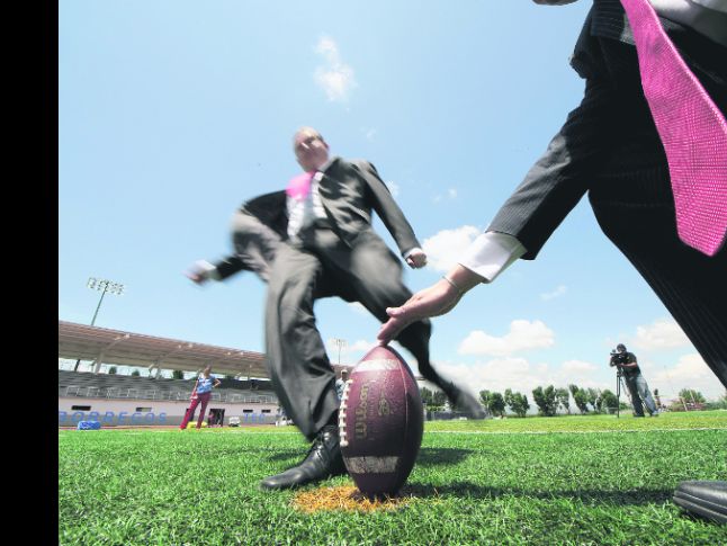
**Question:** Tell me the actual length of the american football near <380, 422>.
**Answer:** 0.304 m

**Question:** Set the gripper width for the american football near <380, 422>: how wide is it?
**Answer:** 0.173 m

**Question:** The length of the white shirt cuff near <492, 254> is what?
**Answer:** 0.103 m

